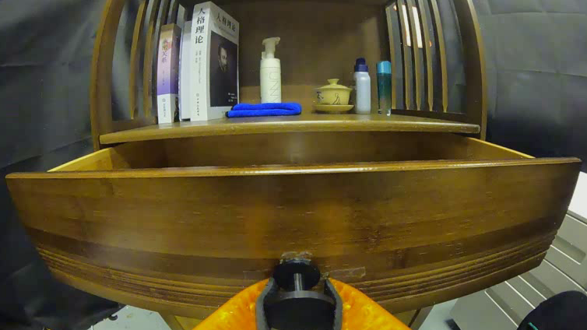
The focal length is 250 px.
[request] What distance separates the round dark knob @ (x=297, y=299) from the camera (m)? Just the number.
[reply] 0.100
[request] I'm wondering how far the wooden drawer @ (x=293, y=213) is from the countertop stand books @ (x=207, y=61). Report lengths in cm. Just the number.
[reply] 37.6
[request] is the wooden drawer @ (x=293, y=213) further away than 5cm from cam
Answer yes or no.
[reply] yes
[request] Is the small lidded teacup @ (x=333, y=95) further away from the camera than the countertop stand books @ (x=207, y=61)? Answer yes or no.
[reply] yes
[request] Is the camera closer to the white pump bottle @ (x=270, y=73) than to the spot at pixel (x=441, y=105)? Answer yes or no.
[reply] no
